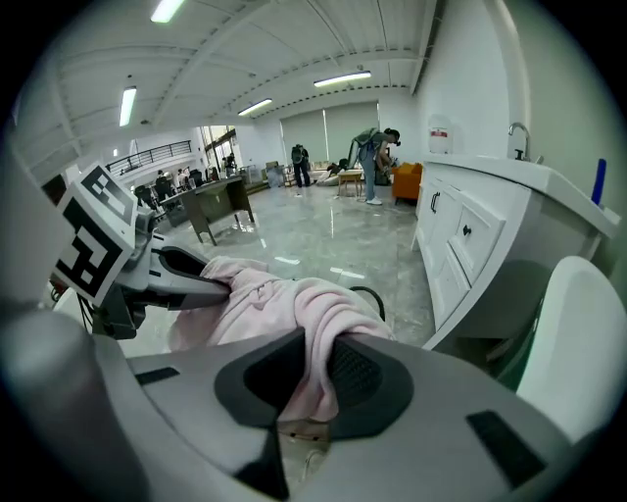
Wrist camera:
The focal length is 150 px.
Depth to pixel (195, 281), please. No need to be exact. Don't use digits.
thirteen centimetres
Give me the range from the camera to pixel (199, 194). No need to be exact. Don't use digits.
one hundred fifty-four centimetres
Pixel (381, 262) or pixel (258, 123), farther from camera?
pixel (258, 123)
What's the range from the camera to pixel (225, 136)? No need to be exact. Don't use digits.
four hundred forty-four centimetres
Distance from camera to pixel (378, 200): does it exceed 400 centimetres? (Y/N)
N
